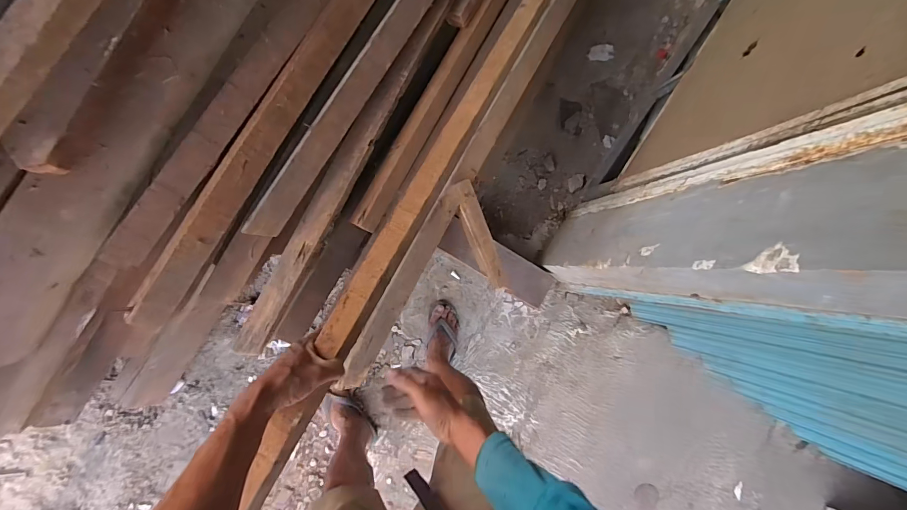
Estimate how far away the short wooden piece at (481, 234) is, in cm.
95.3
